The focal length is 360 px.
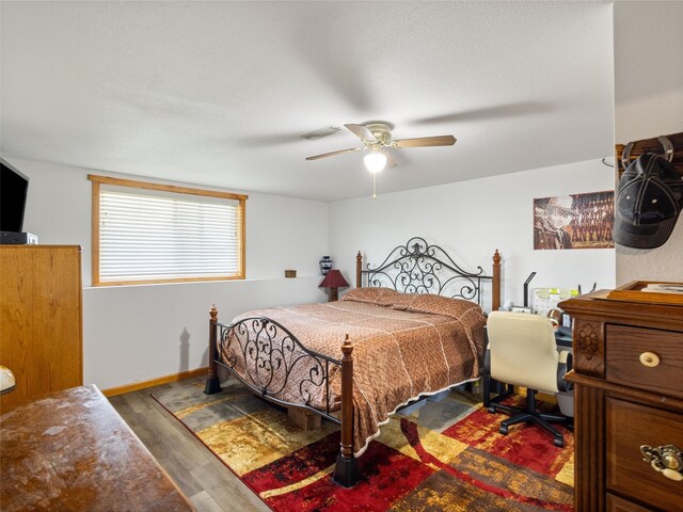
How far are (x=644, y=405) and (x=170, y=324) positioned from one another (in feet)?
13.8

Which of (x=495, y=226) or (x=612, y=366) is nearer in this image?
(x=612, y=366)

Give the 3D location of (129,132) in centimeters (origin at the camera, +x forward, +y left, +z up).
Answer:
(261, 153, 89)

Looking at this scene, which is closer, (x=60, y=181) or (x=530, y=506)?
(x=530, y=506)

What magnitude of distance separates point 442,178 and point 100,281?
154 inches

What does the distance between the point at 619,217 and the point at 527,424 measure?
100 inches

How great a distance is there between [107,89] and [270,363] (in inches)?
86.0

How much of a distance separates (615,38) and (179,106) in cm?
213

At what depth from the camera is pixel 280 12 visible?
134 centimetres

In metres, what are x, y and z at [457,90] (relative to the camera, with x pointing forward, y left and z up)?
(1.95, -0.63, 0.90)

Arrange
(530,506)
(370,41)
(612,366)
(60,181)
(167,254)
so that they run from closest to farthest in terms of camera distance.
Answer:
(612,366) < (370,41) < (530,506) < (60,181) < (167,254)

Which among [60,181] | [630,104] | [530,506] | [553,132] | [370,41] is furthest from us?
[60,181]

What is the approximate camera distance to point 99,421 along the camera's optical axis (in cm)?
111

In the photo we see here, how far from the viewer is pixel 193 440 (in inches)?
110

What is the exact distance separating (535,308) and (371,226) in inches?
97.6

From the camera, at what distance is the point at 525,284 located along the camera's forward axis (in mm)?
3689

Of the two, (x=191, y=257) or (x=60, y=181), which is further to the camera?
(x=191, y=257)

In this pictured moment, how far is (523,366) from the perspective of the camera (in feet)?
9.07

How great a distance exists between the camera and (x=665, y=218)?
3.38 feet

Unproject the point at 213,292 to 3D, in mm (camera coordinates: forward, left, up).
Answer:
(4426, 1564, -451)

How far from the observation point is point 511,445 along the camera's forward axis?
270 centimetres

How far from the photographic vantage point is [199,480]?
231 centimetres

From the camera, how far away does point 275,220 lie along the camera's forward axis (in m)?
5.31
